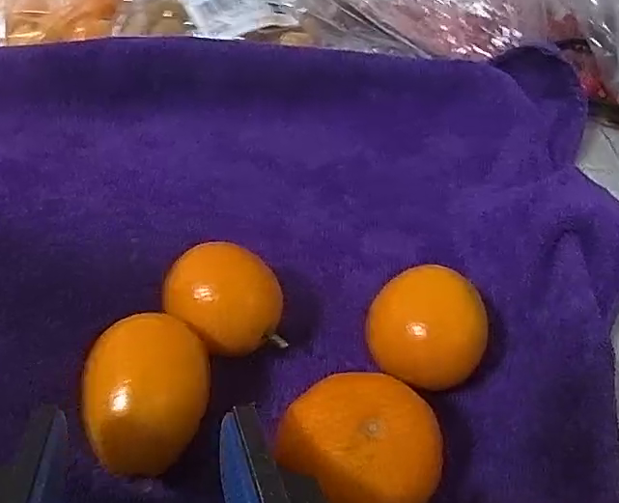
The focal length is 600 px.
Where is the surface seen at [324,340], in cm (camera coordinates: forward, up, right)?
(17.7, -2.6, 0.5)

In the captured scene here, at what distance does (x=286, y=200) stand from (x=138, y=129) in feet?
0.27

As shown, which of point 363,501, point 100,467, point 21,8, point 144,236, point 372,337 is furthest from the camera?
point 21,8

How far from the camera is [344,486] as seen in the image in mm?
120

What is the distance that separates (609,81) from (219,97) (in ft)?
0.61

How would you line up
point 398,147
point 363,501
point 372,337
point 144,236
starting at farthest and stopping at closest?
point 398,147
point 144,236
point 372,337
point 363,501

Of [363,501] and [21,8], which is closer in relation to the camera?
[363,501]

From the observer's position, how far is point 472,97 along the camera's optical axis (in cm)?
23.7

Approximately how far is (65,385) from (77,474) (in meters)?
0.03

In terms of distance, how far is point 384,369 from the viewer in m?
0.16

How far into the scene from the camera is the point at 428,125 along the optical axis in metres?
0.24

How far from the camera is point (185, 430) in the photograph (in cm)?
13.4

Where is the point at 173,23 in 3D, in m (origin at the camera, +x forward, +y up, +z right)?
(0.279, 0.116, -0.064)

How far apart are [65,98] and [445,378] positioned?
8.23 inches

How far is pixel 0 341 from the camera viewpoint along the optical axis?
16.8cm

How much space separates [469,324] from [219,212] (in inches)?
4.07

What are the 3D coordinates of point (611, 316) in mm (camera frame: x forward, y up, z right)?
(159, -17, 91)

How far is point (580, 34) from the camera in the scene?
256mm

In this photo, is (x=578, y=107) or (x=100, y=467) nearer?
(x=100, y=467)

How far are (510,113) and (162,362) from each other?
6.57 inches

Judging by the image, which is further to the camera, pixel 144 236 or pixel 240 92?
pixel 240 92

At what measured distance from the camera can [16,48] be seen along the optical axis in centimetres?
25.1

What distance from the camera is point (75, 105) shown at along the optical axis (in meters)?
0.26
